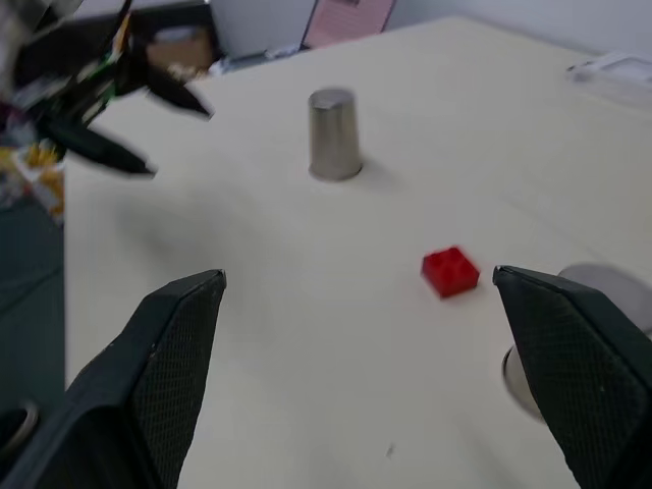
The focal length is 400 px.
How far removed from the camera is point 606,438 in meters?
0.064

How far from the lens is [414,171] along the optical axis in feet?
1.376

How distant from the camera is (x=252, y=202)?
395 mm

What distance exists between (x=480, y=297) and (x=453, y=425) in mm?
102

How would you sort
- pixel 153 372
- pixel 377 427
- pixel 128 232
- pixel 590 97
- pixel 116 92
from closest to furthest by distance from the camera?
pixel 153 372, pixel 377 427, pixel 116 92, pixel 128 232, pixel 590 97

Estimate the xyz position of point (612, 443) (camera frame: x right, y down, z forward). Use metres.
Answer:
(0.046, 0.032, 0.063)

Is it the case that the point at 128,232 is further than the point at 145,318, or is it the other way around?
the point at 128,232

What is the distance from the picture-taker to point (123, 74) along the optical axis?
0.291 meters

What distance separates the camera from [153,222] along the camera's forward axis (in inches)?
15.04

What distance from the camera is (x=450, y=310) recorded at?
28.6 cm

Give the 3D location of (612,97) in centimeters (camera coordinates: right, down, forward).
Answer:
(38.4, -19.3, 52.2)

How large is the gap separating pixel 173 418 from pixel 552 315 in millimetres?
73

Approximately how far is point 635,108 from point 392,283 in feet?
1.429

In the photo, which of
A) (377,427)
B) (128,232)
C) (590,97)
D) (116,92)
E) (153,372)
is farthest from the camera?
(590,97)

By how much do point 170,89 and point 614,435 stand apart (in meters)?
0.326

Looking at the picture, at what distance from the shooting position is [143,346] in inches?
2.53

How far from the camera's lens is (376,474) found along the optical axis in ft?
0.677

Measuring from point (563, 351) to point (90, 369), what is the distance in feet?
0.269

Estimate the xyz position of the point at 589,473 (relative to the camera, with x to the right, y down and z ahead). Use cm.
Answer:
(4.6, 3.9, 6.8)

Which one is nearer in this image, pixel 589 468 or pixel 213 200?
pixel 589 468

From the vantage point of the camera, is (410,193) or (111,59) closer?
(111,59)

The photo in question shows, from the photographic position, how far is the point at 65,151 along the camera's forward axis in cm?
24.6
